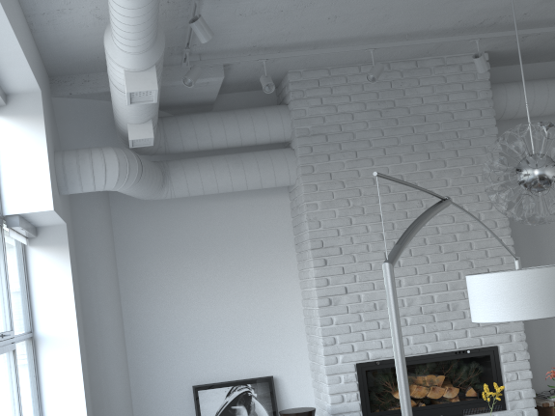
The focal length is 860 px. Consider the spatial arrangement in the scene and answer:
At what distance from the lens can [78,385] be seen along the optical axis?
612 centimetres

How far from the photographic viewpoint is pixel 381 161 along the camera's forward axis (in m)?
6.98

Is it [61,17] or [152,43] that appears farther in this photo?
[61,17]

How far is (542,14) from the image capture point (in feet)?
21.0

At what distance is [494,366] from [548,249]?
4.48ft

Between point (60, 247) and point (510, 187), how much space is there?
3.28 m

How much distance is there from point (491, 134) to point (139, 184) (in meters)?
2.93

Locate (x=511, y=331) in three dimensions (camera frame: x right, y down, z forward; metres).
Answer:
(1.86, 0.99, 7.00)

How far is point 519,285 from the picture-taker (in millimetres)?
3476

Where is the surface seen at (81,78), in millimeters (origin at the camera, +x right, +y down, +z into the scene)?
(-1436, -949, 6219)

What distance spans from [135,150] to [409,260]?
92.1 inches

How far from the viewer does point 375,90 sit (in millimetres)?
7053

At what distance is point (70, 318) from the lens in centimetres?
617

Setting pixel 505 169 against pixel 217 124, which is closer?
pixel 505 169

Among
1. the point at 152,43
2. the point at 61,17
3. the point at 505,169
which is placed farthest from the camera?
the point at 61,17

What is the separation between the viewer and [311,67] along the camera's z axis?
274 inches

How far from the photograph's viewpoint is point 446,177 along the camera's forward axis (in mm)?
7067

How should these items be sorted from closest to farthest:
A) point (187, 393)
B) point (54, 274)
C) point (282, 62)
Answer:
point (54, 274) < point (282, 62) < point (187, 393)

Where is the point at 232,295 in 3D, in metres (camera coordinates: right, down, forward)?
(-0.39, 0.75, 7.26)

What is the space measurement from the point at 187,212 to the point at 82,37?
226 centimetres

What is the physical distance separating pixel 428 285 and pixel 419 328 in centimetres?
35

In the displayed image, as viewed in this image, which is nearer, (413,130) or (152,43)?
(152,43)

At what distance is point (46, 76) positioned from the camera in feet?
19.6
